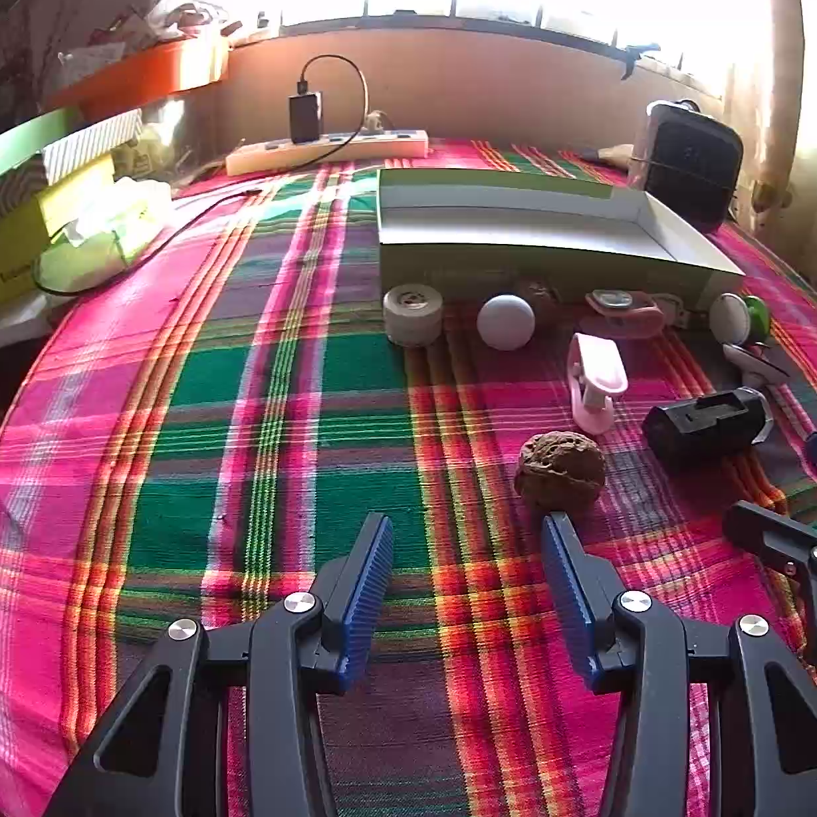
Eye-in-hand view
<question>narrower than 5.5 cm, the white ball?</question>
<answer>Yes.</answer>
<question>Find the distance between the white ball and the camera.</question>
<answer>17.6 cm.</answer>
